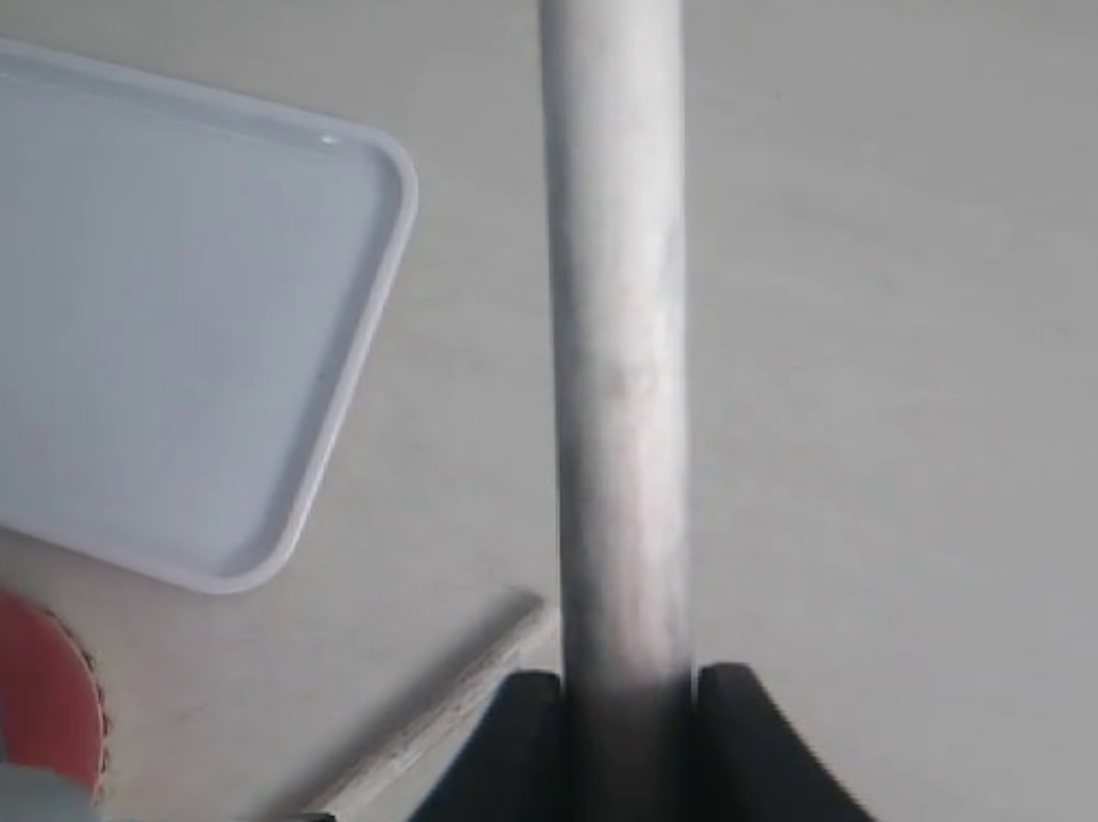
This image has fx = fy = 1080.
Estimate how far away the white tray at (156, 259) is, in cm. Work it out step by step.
Actual size: about 20.0 cm
Edges: (62, 543), (175, 82)
Size in the image = sqrt((175 - 62)^2 + (543 - 82)^2) = 475 px
Depth = focal length * actual size / size in the image = 1080 * 20.0 / 475 = 45.5 cm
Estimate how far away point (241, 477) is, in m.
0.429
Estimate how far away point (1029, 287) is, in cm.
40.1
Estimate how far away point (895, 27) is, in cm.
43.0
